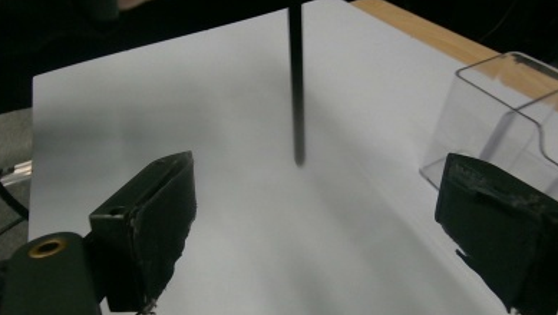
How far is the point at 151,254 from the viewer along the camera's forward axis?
0.227 ft

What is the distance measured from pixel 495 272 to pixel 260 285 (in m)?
0.172

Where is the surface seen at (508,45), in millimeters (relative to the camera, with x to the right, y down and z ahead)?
(981, -482, 1301)

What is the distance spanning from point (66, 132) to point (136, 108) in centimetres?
7.8

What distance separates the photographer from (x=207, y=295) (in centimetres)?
21.6

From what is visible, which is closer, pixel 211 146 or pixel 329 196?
pixel 329 196

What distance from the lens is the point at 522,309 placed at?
0.064 meters

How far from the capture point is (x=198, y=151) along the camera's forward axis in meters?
0.314

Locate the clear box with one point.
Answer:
(511, 113)

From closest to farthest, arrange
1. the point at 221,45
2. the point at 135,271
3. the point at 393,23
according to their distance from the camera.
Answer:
1. the point at 135,271
2. the point at 221,45
3. the point at 393,23

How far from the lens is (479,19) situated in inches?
49.26

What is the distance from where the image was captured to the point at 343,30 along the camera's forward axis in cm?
47.3

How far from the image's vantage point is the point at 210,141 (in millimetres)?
323

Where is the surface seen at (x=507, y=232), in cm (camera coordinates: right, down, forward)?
(5.0, 1.7, 6.7)

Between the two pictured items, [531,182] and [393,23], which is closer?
[531,182]

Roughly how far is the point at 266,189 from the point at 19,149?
1390 mm

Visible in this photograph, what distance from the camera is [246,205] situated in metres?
0.265

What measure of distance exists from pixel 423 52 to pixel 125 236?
0.452 metres
